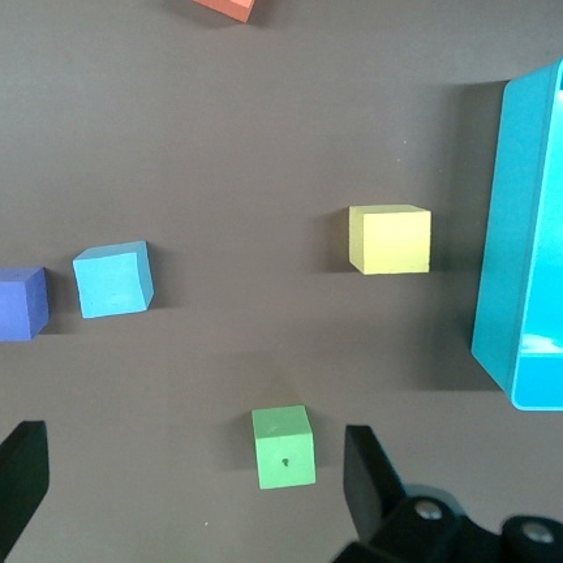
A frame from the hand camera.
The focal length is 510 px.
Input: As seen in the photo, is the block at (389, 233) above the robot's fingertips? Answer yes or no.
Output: Yes.
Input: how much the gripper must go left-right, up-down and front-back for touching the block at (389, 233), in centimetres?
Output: 15.9 centimeters to the right / 4.1 centimeters up / 31.5 centimeters forward.
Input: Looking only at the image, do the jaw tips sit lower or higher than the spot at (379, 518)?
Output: Higher.
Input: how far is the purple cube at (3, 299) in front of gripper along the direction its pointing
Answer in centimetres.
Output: Approx. 32.0 centimeters.
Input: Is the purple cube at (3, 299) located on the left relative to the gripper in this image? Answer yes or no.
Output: Yes.
